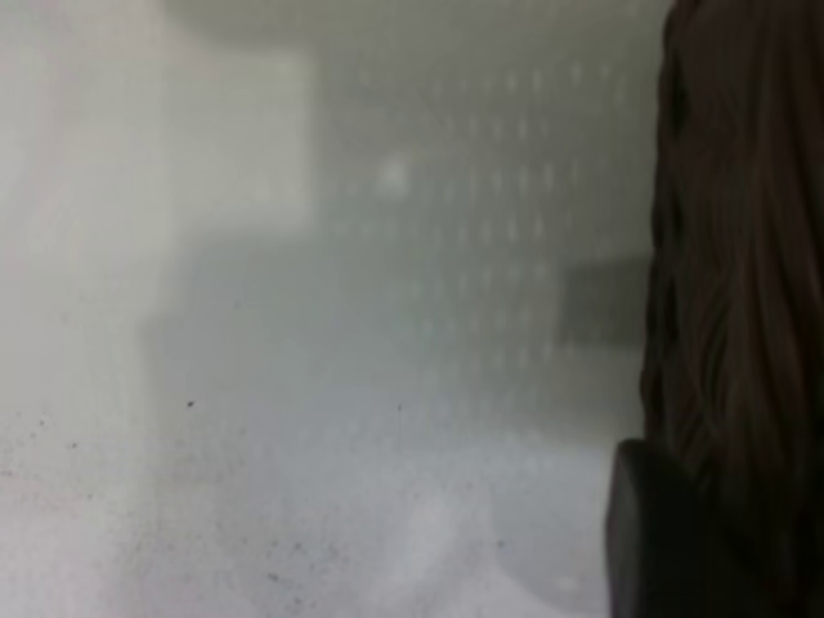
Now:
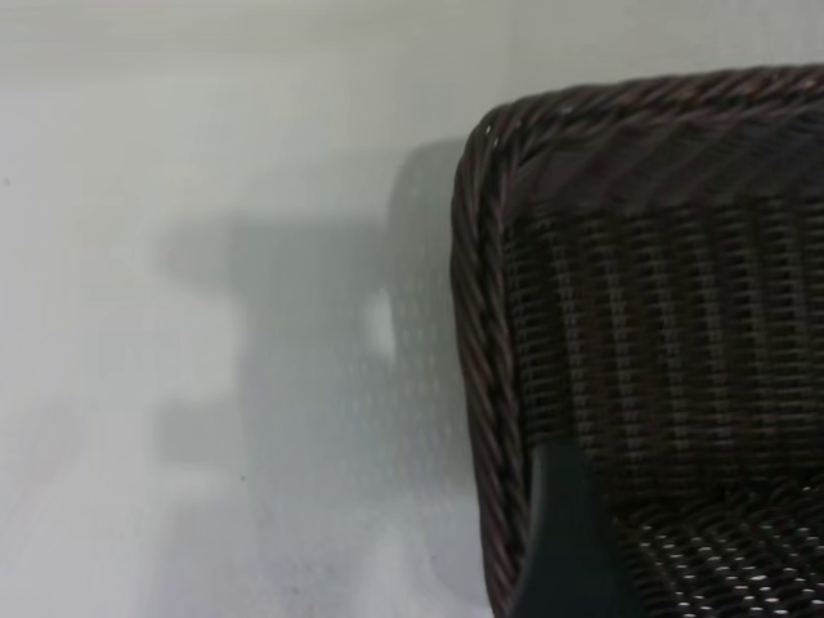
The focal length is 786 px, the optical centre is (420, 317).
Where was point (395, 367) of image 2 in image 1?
[492, 172]
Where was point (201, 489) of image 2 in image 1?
[121, 361]
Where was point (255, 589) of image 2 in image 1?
[215, 526]
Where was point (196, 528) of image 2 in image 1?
[112, 425]
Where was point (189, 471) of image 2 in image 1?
[99, 328]
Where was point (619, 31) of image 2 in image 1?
out of view
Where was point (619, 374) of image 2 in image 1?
out of view
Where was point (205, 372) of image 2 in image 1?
[126, 145]
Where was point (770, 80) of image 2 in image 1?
out of view
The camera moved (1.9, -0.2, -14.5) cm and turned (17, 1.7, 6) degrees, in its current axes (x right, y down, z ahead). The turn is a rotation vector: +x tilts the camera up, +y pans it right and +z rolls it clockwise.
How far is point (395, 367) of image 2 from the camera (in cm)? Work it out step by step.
Same point in image 1: (492, 172)
Lens distortion: small
Without the rotation = (492, 172) rotated by (-17, -1.7, -6) degrees = (465, 401)
Disparity in x = 465 - 395 = 70 px
Pixels from centre = 465 - 420 = 45 px
Depth = (focal length · move right - pixels from centre · move ahead) / disparity = (786 · 1.9 - 45 · (-14.5)) / 70 = (1493.4 - (-652.5)) / 70 = 2145.9 / 70 = 30.7 cm
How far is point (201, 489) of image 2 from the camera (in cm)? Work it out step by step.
Same point in image 1: (121, 361)
Lens distortion: small
Without the rotation = (121, 361) rotated by (-17, -1.7, -6) degrees = (91, 644)
Disparity in y = 644 - 489 = 155 px
Pixels from centre = 644 - 317 = 327 px
Depth = (focal length · move down - pixels from centre · move ahead) / disparity = (786 · (-0.2) - 327 · (-14.5)) / 155 = (-157.2 - (-4741.5)) / 155 = 4584.3 / 155 = 29.6 cm
